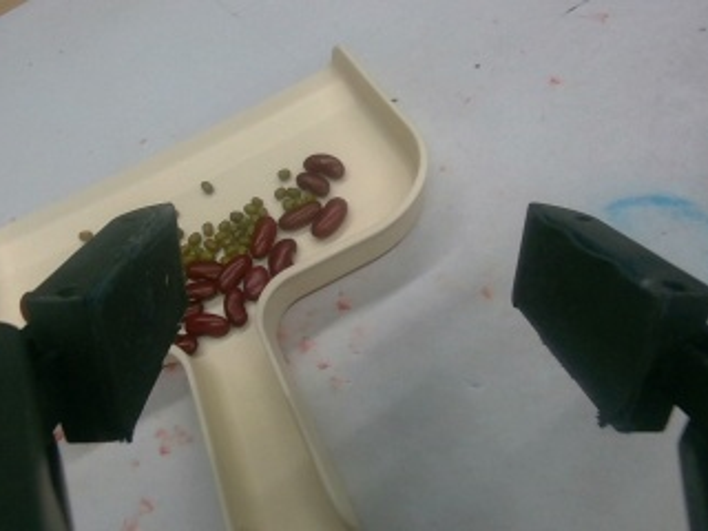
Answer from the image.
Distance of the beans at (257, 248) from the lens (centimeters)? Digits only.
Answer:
16.9
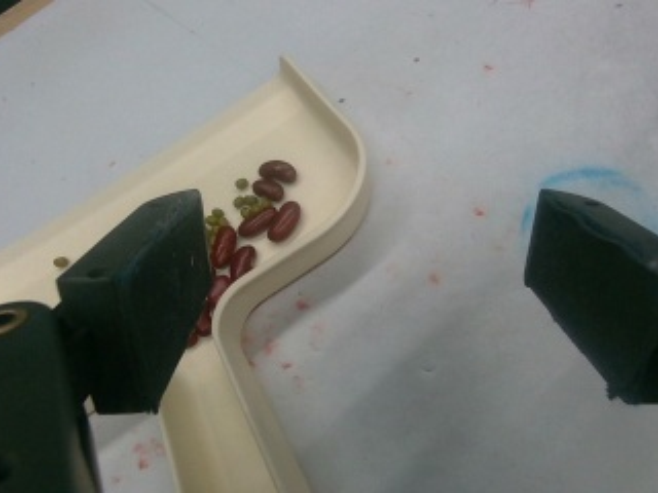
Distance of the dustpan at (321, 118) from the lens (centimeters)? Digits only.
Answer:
18.9
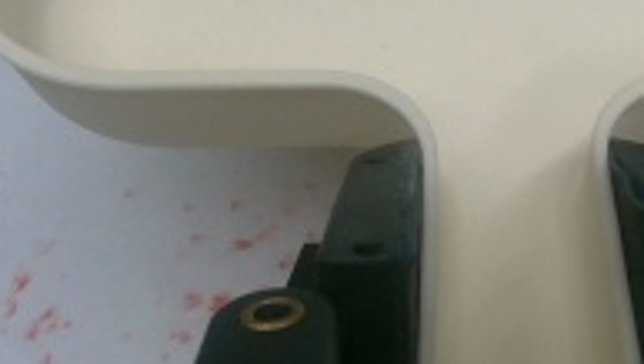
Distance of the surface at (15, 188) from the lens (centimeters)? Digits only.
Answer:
21.0
